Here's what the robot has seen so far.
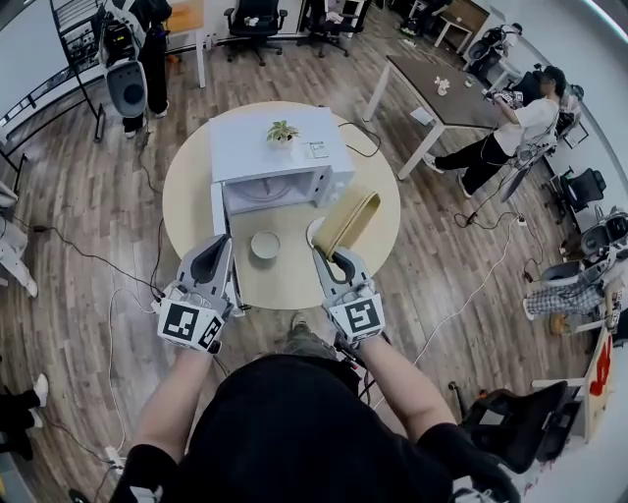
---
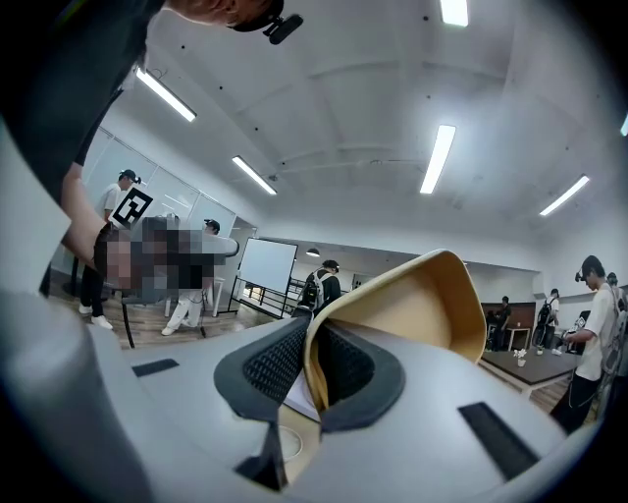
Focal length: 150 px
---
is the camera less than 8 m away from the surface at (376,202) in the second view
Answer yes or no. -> yes
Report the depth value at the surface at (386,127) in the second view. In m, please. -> ~1.95 m
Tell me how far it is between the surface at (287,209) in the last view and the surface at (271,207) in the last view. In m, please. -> ~0.67 m
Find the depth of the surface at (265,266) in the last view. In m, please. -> ~2.84 m
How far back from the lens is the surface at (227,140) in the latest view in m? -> ~2.73 m
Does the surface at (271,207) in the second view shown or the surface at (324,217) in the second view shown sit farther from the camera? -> the surface at (271,207) in the second view shown
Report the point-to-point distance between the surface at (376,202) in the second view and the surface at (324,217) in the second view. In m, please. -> ~1.42 m
